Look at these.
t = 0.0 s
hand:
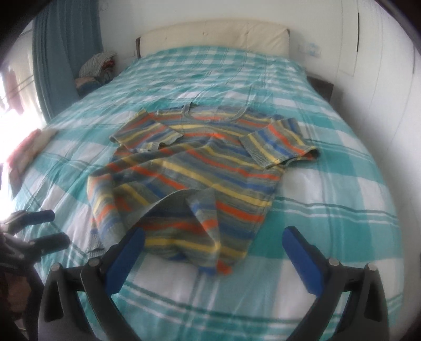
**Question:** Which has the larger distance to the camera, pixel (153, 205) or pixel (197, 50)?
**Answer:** Pixel (197, 50).

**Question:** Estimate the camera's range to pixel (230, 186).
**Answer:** 0.234 m.

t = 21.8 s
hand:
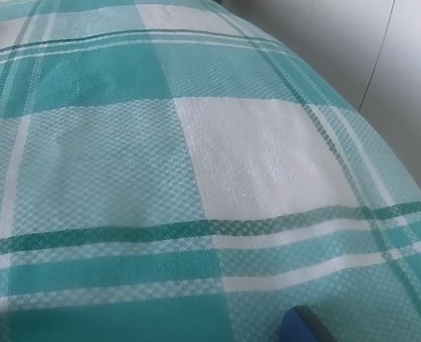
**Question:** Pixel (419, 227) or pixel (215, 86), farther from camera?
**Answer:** Pixel (215, 86).

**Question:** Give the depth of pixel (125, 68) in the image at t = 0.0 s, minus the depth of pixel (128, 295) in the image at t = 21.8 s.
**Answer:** 1.439 m.

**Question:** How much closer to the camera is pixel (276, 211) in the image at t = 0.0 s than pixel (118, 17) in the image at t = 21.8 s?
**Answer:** 0.062 m.

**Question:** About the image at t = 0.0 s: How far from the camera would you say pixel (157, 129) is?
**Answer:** 0.354 m.

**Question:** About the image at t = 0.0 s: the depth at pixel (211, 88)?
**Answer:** 0.547 m.

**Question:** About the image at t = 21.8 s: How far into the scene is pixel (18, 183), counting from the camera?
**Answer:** 0.122 m.

